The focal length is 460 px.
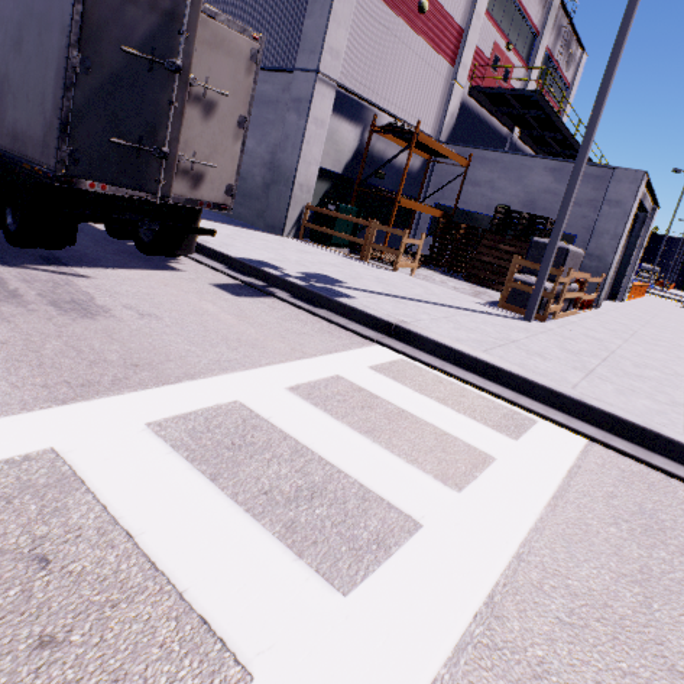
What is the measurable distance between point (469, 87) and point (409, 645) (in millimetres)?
22200

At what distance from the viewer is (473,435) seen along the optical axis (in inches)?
177

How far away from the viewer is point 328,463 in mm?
3495

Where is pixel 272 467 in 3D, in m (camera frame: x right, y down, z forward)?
(-0.47, 0.85, 3.29)

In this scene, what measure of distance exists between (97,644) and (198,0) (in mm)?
6655

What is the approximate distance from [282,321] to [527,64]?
24774 mm

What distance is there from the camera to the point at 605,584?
9.61 ft

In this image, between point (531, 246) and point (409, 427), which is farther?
point (531, 246)

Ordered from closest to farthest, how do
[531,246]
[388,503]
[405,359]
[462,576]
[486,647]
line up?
[486,647], [462,576], [388,503], [405,359], [531,246]

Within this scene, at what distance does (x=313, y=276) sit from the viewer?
8.97 m

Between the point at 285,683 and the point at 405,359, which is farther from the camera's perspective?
the point at 405,359

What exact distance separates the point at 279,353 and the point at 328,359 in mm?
597

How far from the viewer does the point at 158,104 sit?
5.89 meters

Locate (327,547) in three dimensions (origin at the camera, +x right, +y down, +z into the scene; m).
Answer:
(-0.07, 1.13, 2.71)

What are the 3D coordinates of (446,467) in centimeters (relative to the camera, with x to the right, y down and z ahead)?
(85, 100, 382)

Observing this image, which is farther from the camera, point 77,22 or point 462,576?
point 77,22

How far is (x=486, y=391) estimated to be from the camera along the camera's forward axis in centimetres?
573

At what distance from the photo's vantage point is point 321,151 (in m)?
14.1

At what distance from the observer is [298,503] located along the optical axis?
300 cm

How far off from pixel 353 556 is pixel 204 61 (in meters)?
6.87

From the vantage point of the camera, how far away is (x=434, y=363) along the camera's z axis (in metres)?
6.16

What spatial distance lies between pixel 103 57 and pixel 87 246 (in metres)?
3.49

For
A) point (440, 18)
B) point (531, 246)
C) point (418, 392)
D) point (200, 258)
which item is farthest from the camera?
point (440, 18)
